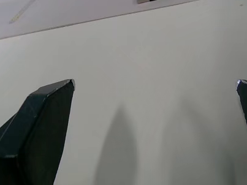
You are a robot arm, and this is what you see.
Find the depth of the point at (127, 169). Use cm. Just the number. 11.9
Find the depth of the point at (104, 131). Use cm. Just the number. 13.6
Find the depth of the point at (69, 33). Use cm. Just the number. 23.1
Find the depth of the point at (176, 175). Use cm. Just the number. 11.0
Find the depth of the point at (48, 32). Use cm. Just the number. 24.5
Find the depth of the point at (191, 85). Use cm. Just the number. 13.9
